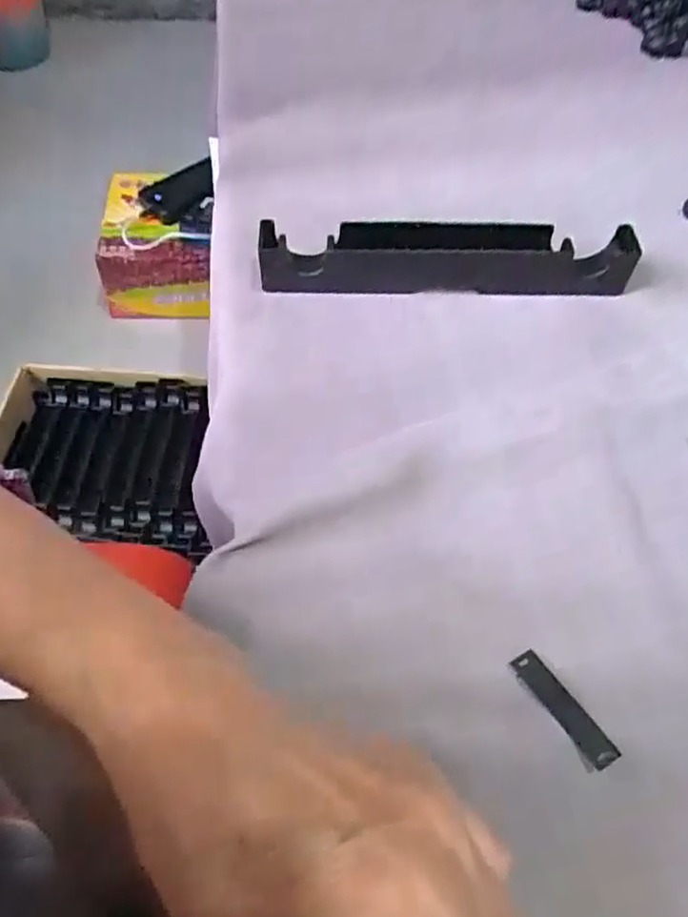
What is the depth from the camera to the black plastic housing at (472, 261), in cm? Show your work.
Edges: (257, 256), (638, 261)
Physical span across the view: about 20.1 cm
Span in the image = sqrt((638 - 257)^2 + (261 - 256)^2) = 381 px
Focal length: about 700 px
Distance = focal length * physical span / span in the image = 700 * 20.1 / 381 = 36.9 cm
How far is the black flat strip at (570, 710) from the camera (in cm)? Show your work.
Edges: (520, 655), (609, 766)
Physical span across the view: about 5.1 cm
Span in the image = sqrt((609 - 520)^2 + (766 - 655)^2) = 142 px
Distance = focal length * physical span / span in the image = 700 * 5.1 / 142 = 25.1 cm
